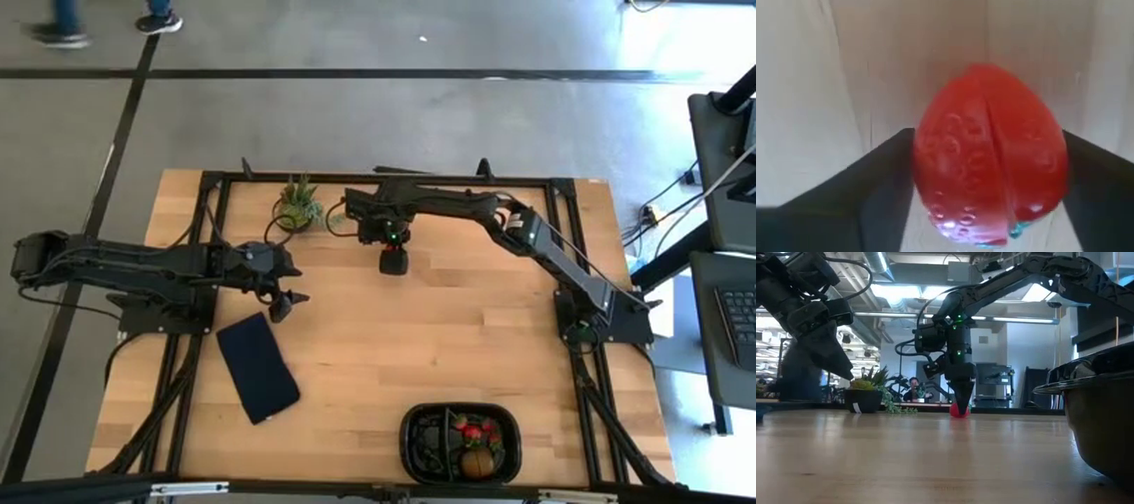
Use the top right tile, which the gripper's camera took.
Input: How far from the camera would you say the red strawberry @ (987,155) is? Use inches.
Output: 2.9 in
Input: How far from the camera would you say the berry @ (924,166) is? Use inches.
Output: 3.1 in
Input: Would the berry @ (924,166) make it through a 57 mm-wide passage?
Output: yes
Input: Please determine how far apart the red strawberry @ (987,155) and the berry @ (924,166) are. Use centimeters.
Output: 1.7 cm
